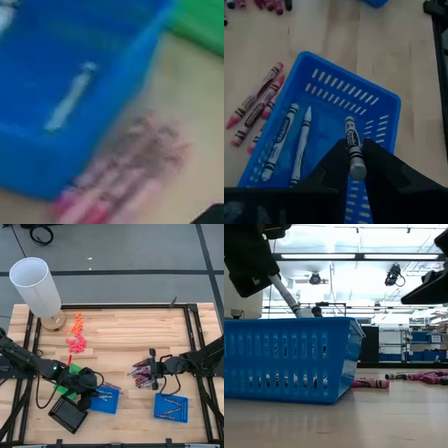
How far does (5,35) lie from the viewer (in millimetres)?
355

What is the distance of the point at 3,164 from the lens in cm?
24.5

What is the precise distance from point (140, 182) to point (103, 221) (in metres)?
0.031

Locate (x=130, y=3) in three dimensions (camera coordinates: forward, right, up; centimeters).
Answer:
(32.6, 1.4, 6.9)

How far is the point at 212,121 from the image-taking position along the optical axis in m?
0.313

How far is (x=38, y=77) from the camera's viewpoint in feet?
1.101

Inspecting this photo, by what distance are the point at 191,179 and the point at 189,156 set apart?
0.059 feet

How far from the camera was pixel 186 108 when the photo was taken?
0.322 m

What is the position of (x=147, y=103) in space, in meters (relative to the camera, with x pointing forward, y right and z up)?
(0.324, 0.024, 0.005)

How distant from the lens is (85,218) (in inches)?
9.77

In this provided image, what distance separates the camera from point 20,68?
0.341 meters

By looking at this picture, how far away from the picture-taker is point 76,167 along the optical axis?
0.869 ft

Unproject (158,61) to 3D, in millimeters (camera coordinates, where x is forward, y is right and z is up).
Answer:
(361, 34, 36)

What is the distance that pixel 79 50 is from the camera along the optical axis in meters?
0.357

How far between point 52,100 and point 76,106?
15 mm
